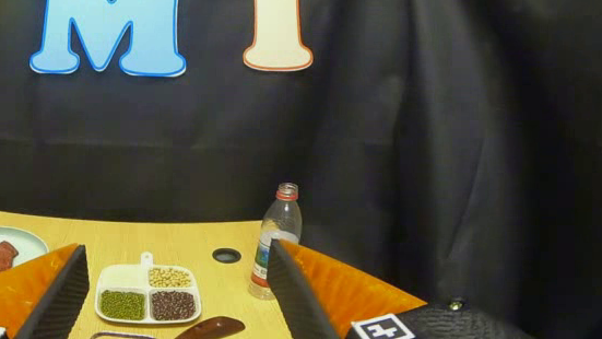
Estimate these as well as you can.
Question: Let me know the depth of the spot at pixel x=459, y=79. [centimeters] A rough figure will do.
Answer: 70

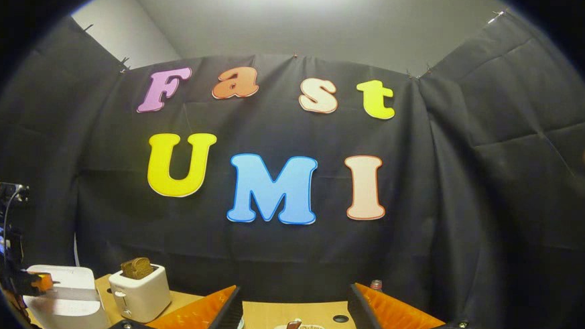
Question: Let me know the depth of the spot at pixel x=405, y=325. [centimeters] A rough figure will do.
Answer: 7

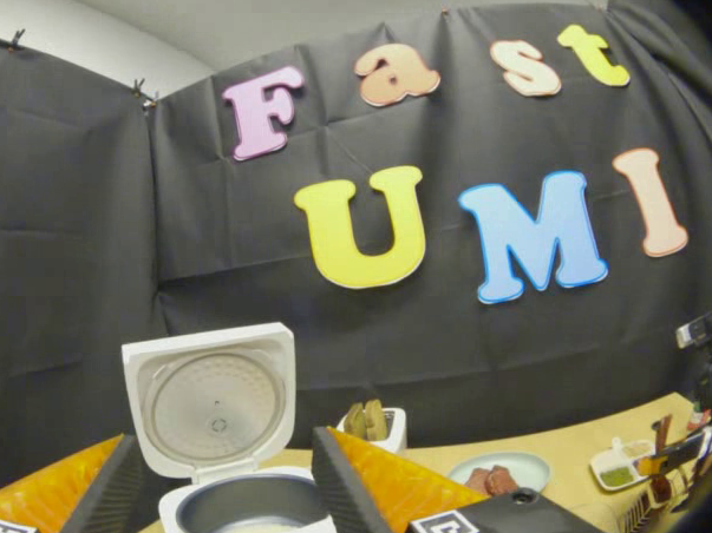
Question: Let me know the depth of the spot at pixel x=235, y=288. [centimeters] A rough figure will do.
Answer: 109

